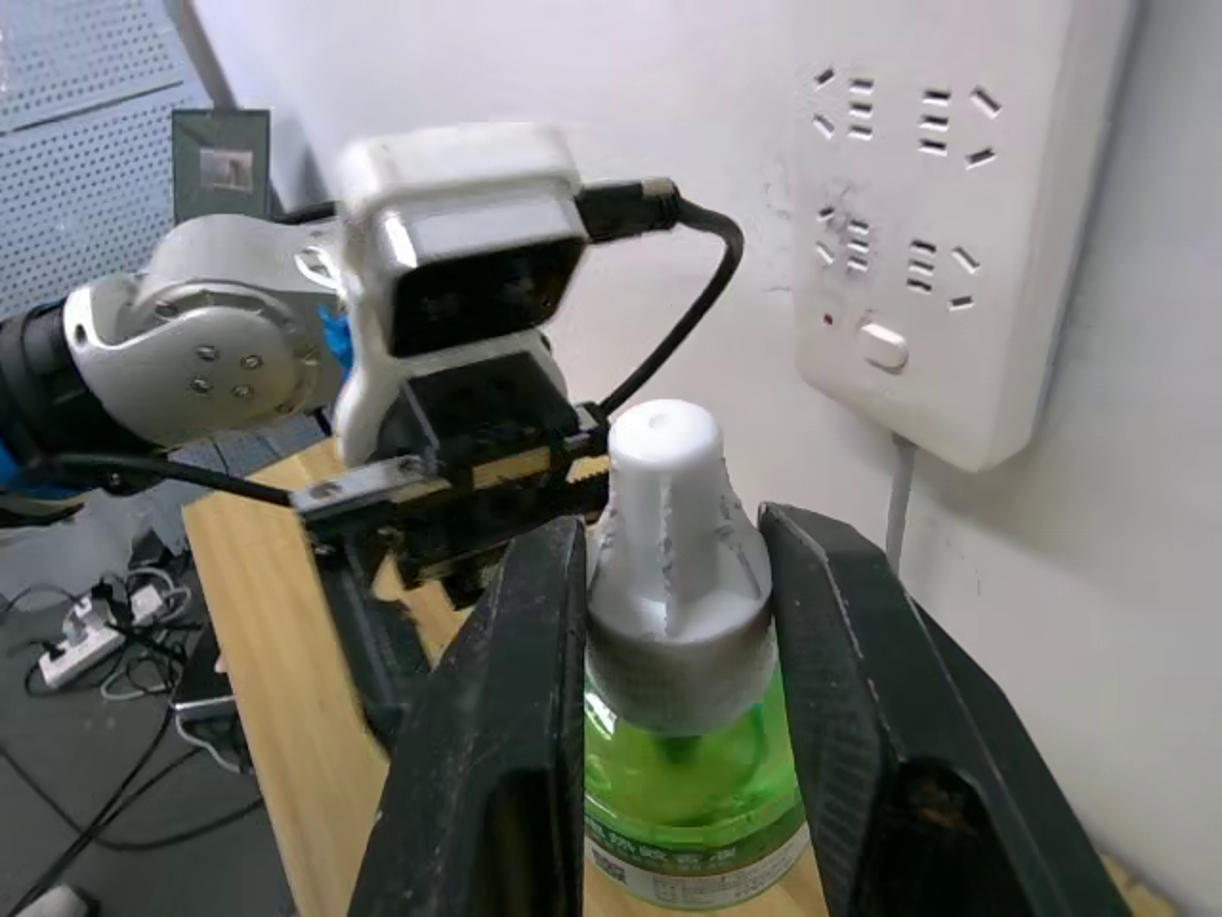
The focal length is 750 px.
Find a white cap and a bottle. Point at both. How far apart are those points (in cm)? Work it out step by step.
White cap: at (680, 654), depth ≈ 8.9 cm
Bottle: at (694, 803), depth ≈ 10.1 cm
Difference in the image plane ≈ 2.4 cm
Depth difference = 10.1 − 8.9 = 1.2 cm
Distance = √(difference in the image plane² + depth difference²) = √(2.4² + 1.2²) = 2.7 cm
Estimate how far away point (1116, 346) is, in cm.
20.8
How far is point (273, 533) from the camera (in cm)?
56.2
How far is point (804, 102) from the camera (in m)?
0.23
